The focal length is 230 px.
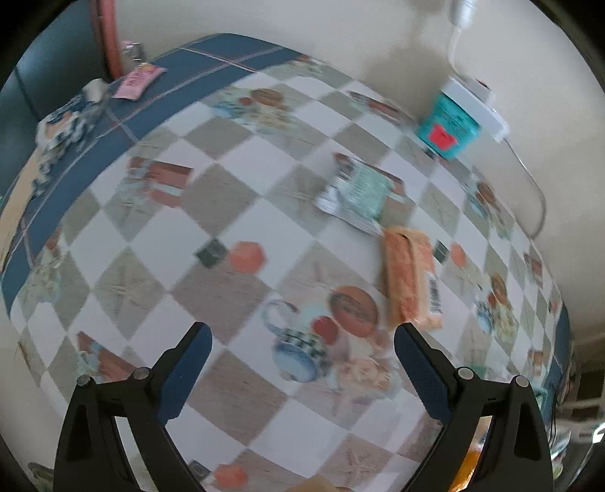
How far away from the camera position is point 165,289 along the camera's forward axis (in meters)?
0.172

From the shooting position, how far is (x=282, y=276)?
195 millimetres

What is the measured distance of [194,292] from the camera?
0.176 m

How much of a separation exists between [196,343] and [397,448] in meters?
0.219

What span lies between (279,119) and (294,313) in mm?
233

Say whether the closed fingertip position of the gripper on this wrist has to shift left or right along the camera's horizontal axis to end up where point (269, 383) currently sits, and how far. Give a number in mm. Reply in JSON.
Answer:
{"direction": "left", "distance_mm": 25}

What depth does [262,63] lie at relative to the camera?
302 mm

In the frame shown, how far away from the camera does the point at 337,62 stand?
0.325 m

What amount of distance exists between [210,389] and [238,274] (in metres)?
0.099

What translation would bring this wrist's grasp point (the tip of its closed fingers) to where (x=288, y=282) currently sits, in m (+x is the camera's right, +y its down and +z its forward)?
(-0.011, -0.016, 0.064)

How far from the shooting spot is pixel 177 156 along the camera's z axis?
213mm

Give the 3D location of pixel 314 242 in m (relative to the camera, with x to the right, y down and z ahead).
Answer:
(0.011, -0.016, 0.210)

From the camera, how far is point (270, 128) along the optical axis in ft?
0.807

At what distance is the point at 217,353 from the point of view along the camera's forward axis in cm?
16.6

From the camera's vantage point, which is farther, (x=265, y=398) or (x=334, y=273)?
(x=334, y=273)

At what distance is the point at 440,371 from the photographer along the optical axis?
0.221 feet

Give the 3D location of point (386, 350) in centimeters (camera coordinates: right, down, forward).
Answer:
(7.8, 8.3, 19.1)

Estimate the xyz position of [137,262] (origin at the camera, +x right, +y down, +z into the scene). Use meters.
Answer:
(-0.148, 0.002, 0.172)

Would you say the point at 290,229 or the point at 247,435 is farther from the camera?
the point at 290,229

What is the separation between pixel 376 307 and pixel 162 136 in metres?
0.310

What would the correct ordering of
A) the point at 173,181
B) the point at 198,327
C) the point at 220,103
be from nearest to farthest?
the point at 198,327
the point at 173,181
the point at 220,103

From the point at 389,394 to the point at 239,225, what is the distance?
0.208 m

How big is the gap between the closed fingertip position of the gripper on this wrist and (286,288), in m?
0.065

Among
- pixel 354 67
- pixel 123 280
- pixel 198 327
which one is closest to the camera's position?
pixel 198 327

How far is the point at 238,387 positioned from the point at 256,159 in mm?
219

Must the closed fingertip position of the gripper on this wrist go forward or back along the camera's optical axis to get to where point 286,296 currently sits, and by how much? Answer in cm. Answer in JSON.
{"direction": "forward", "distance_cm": 6.0}

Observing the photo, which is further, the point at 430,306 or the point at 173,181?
the point at 173,181
